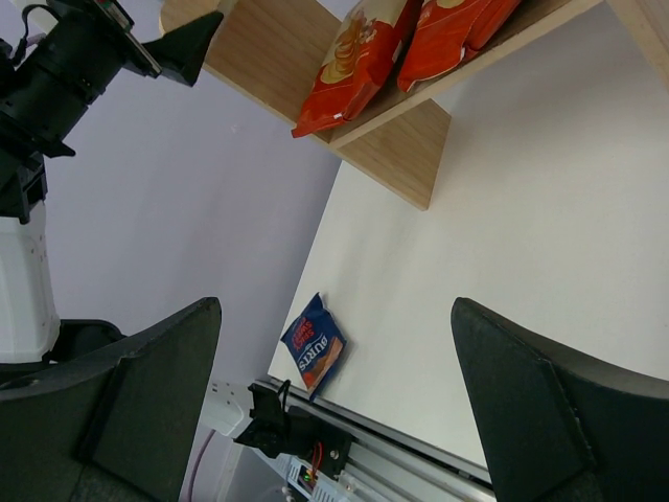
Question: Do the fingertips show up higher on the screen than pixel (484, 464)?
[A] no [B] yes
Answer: [B]

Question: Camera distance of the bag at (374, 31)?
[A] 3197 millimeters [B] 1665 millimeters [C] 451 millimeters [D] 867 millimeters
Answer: [C]

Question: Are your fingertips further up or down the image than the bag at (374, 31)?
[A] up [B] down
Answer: [B]

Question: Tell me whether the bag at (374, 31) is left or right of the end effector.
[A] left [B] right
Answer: [B]

